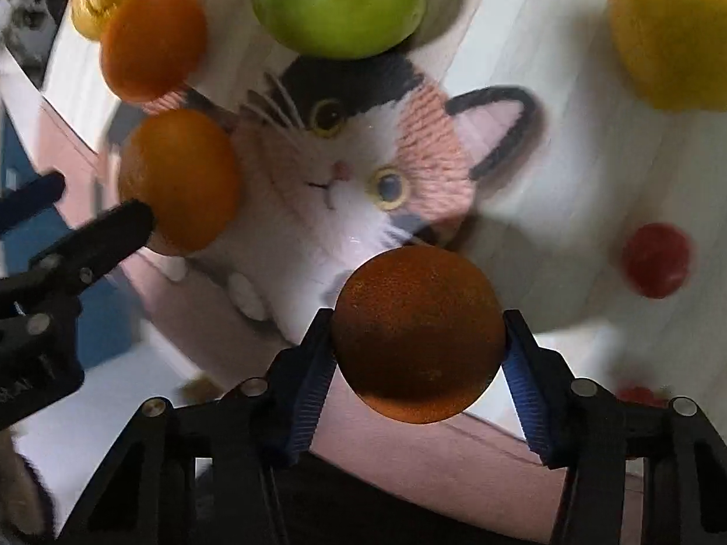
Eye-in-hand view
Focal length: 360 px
Sorting the lemon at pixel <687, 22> and the dark orange at pixel <418, 324> by pixel x in descending order, which comes first, the lemon or the dark orange at pixel <418, 324>?
the lemon
If the photo is trimmed a little at a time from the bottom, which of the dark orange at pixel <418, 324> or the lemon gets cut off first?
the dark orange
A caption banner slides in from one edge of the photo. From which edge, bottom or top, must it come to cover the dark orange at pixel <418, 324> before the lemon?
bottom
Cutting the print down the middle and keeping only the left piece, would you still have most of the lemon?
no
